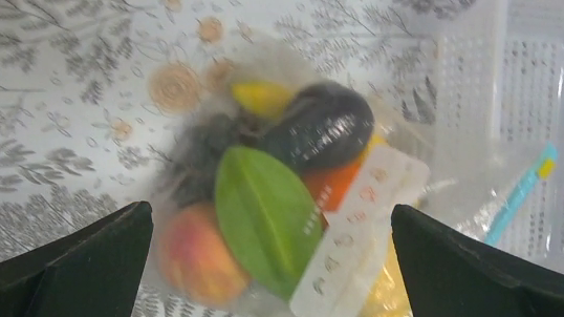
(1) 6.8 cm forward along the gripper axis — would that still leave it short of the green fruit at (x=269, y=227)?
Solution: nope
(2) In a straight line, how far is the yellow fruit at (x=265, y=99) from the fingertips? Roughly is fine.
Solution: 18 cm
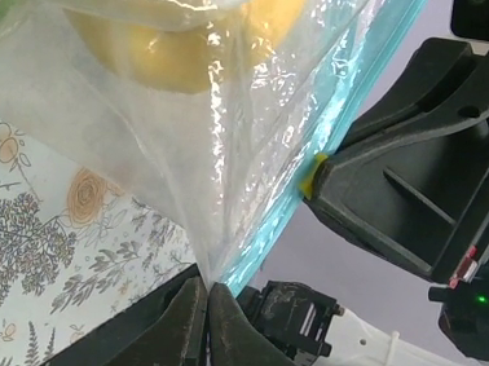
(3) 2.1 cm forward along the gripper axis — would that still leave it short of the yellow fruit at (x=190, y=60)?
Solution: yep
